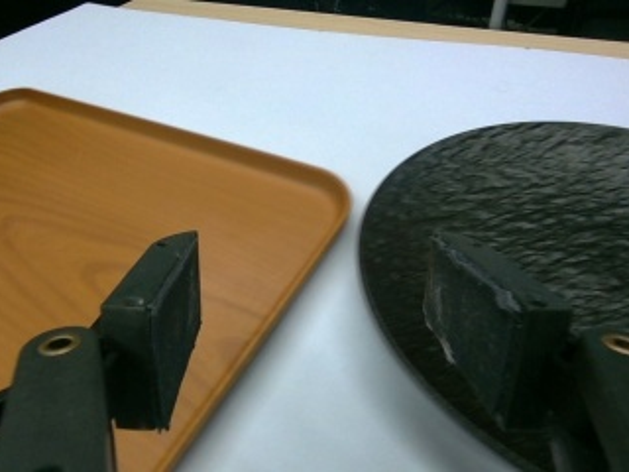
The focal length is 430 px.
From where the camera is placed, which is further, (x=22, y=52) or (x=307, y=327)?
(x=22, y=52)

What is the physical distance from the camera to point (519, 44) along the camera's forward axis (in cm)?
42.4

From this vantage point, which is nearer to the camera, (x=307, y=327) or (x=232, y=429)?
(x=232, y=429)

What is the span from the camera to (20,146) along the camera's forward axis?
327 millimetres

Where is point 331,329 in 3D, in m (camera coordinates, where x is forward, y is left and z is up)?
(0.197, -0.007, -0.043)

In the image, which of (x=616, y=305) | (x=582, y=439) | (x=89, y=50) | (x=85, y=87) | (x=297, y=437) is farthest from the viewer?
(x=89, y=50)

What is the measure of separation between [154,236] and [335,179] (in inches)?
4.38

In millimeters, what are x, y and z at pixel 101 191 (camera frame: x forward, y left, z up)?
(278, 145, 30)

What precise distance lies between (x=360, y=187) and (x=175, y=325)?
0.20 m

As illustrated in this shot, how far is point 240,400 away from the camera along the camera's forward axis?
17.5 centimetres

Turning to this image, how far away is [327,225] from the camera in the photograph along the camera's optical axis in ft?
0.79

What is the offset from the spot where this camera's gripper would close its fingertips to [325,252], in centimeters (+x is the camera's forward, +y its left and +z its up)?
(11.0, -0.6, 0.0)

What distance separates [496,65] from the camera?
0.37 meters

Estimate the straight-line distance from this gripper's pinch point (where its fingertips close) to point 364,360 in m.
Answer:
0.09

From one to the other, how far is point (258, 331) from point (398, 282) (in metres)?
0.07

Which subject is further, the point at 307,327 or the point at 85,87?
the point at 85,87

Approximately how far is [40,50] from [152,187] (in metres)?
0.36

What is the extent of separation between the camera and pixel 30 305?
212mm

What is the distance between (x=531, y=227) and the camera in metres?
0.23

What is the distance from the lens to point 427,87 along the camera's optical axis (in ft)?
1.15

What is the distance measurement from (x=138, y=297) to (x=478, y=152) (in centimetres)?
23.3

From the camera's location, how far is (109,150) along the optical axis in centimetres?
31.2

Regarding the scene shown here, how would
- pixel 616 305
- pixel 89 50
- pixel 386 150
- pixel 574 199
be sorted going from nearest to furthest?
pixel 616 305 < pixel 574 199 < pixel 386 150 < pixel 89 50

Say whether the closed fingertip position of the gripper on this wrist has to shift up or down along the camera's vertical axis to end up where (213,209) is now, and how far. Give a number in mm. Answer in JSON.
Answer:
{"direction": "up", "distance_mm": 25}

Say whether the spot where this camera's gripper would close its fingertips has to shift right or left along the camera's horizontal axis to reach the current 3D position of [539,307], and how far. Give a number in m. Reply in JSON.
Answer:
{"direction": "right", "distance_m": 0.037}

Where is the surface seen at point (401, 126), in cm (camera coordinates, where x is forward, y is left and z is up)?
(31.3, -6.2, 7.8)

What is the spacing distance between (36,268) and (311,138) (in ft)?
0.65
